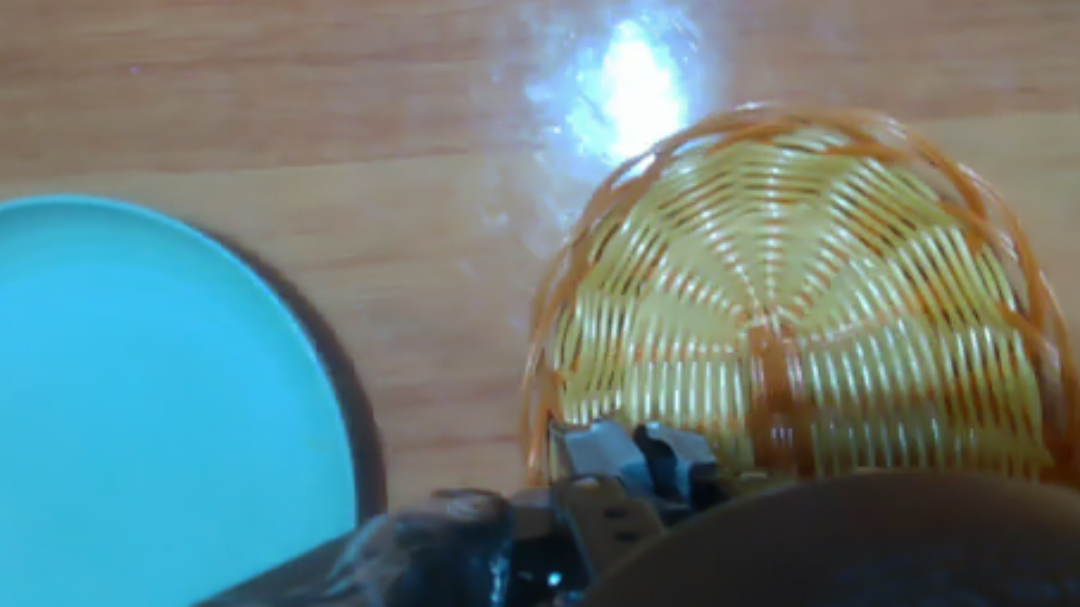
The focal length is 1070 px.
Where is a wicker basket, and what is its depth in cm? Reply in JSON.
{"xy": [798, 305], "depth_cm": 32.1}
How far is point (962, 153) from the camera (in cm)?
32.2
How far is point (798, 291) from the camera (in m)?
0.321
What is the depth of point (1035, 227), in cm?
31.7
